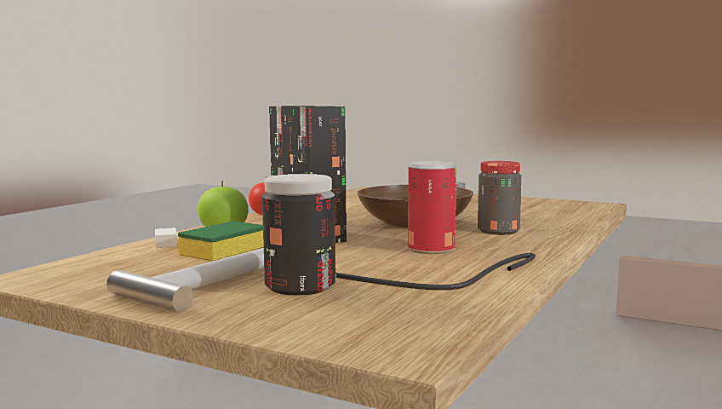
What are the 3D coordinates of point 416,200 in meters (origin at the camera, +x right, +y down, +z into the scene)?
(0.076, -0.005, 0.913)

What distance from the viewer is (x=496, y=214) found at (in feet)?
3.395

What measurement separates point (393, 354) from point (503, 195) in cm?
52.3

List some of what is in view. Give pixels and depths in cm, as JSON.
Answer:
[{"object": "sponge", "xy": [220, 240], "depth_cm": 89.6}, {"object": "jar", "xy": [499, 198], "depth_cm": 103.0}, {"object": "hammer", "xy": [191, 277], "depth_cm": 74.0}]

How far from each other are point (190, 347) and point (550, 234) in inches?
24.63

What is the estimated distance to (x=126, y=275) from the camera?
2.365ft

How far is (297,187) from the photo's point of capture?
0.711 meters

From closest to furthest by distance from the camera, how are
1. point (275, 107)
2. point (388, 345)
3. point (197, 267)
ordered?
point (388, 345)
point (197, 267)
point (275, 107)

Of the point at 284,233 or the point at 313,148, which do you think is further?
the point at 313,148

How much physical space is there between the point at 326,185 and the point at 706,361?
2024mm

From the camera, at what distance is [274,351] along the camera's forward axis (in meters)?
0.572

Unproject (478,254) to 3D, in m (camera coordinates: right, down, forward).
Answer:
(0.161, 0.068, 0.918)

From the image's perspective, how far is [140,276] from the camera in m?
0.714

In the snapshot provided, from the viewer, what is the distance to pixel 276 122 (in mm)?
1069

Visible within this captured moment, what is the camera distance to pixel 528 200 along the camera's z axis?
4.548 feet

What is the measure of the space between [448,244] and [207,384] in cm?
142.6

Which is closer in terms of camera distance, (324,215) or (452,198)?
(324,215)

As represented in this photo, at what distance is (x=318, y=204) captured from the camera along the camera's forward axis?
719mm
